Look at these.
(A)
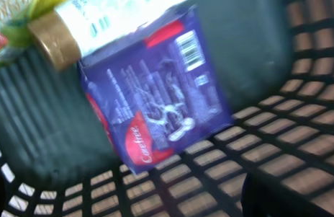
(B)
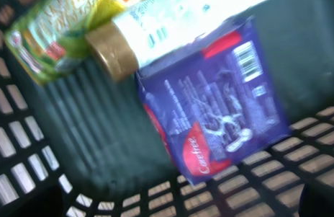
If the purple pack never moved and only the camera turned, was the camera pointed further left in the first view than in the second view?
no
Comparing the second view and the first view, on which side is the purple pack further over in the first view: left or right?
left
